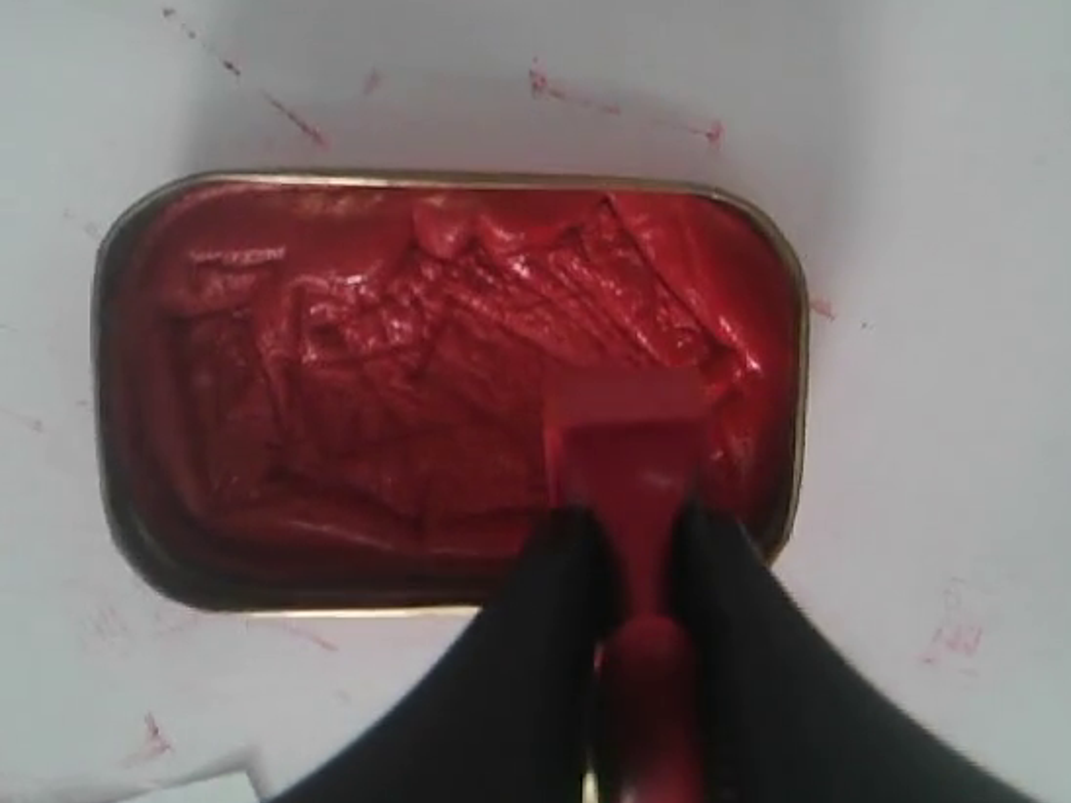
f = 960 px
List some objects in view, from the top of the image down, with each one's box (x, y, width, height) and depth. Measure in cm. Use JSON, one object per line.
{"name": "rectangular metal tray", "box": [92, 170, 717, 445], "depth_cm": 19.3}
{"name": "red paste", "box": [106, 182, 693, 398], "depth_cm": 19.5}

